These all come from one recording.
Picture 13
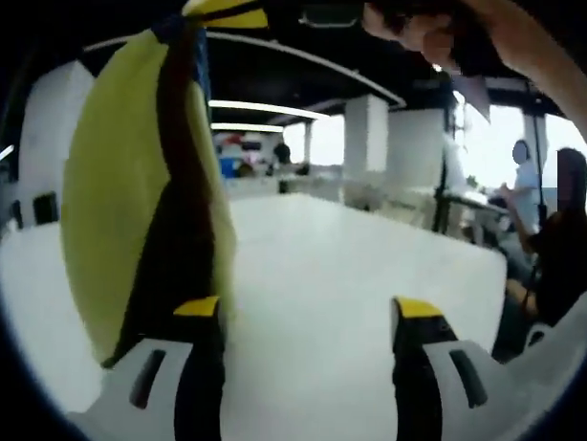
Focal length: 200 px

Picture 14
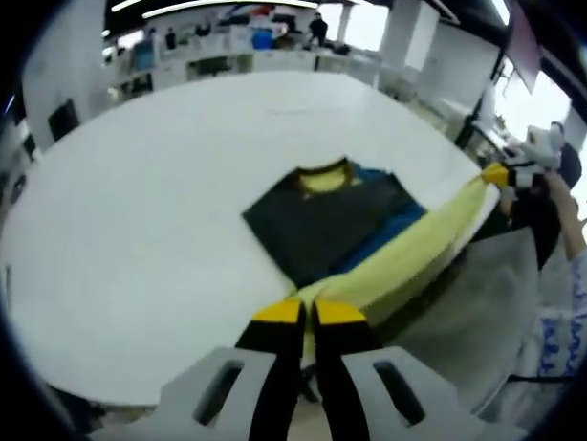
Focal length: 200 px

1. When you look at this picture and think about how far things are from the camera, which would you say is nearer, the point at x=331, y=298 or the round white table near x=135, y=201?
The point at x=331, y=298.
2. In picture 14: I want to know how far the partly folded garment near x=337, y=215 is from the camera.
327 mm.
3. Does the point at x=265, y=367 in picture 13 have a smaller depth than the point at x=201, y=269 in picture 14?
Yes.
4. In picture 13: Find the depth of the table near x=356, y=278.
371 mm.
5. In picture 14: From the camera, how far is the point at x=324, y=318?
94 mm.
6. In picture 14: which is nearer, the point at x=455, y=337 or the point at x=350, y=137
The point at x=455, y=337.
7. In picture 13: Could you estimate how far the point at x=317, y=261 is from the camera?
445 mm.
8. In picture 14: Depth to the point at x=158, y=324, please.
198 mm.
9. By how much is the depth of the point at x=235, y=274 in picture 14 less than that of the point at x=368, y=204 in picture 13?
3091 mm.
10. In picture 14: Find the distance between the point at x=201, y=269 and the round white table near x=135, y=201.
215 mm.
